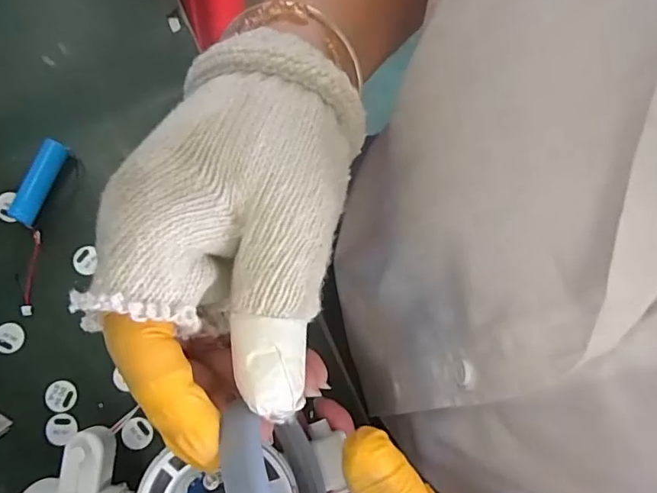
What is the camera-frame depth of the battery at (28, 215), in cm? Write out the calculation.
Opposite edges: (64, 144), (23, 315)
Real size across the line of sight ≈ 10.0 cm
Apparent size = sqrt((64 - 23)^2 + (315 - 144)^2) = 176 px
Focal length ≈ 540 px
Distance = focal length * real size / apparent size = 540 * 10.0 / 176 = 30.7 cm
